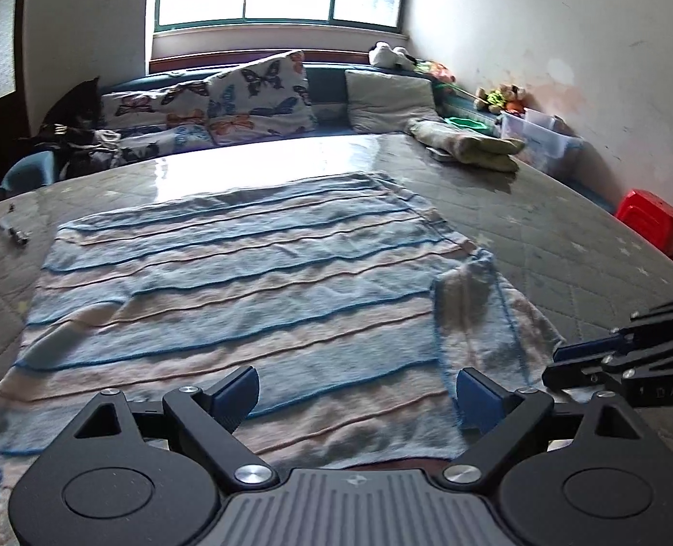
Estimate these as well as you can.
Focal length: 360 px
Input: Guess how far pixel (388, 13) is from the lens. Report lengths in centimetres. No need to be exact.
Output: 266
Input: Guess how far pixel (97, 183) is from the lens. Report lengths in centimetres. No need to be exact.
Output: 46
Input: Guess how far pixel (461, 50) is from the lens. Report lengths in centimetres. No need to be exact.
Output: 220
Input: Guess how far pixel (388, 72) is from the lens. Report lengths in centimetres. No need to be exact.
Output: 211
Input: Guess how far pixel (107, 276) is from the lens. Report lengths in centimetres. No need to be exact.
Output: 28
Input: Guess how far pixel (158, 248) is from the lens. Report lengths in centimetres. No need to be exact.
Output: 32
